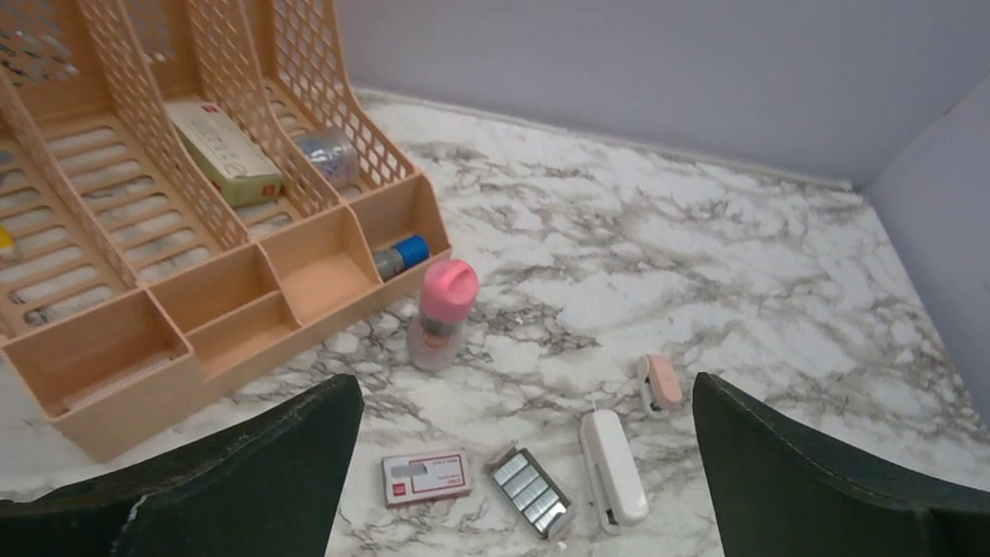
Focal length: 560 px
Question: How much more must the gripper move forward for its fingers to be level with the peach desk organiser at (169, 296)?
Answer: 192 millimetres

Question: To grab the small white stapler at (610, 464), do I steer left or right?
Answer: Right

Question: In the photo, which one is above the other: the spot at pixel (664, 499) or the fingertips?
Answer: The fingertips

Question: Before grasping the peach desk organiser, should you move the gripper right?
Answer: No

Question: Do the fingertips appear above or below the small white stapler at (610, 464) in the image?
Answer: Above

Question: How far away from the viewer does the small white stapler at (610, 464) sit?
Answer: 484 millimetres

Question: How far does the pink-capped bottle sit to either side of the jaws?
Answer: 68 millimetres left

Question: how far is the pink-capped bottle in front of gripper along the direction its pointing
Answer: 208 millimetres

